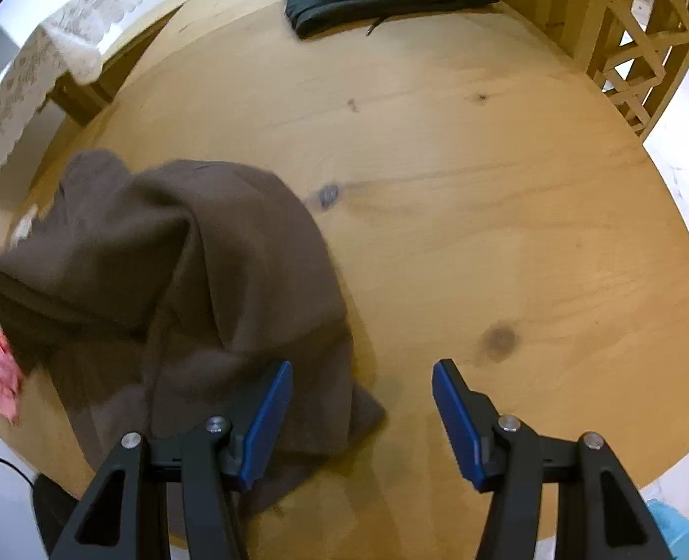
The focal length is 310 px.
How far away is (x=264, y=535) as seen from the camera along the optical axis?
151 mm

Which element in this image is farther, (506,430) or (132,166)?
(132,166)

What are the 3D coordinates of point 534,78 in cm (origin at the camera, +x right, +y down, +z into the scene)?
(17.6, -19.4, 20.6)

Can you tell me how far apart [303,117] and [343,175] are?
8.6cm

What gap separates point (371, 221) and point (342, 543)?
0.213 meters

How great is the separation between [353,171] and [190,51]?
492mm

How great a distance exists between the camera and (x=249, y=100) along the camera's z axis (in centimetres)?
28.6

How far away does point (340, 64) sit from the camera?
0.877 feet

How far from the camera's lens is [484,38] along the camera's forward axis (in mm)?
236

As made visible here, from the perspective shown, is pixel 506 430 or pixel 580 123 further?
pixel 580 123

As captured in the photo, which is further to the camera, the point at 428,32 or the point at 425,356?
the point at 428,32

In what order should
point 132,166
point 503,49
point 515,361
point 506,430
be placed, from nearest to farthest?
point 506,430
point 515,361
point 503,49
point 132,166

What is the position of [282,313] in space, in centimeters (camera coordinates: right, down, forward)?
(-3.0, 1.6, 14.6)

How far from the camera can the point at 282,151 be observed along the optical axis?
247mm

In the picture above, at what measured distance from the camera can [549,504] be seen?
11.8 cm

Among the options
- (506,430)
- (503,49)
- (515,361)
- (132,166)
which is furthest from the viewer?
(132,166)

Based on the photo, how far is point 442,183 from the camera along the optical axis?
0.649 ft

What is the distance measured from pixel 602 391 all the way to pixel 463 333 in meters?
0.102

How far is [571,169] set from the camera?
0.573 feet

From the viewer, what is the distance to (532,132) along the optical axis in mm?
192

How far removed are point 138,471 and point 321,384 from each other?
0.110 meters

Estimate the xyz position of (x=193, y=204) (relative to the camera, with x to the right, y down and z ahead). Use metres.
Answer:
(-0.070, -0.035, 0.129)

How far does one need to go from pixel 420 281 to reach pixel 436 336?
3.5 cm
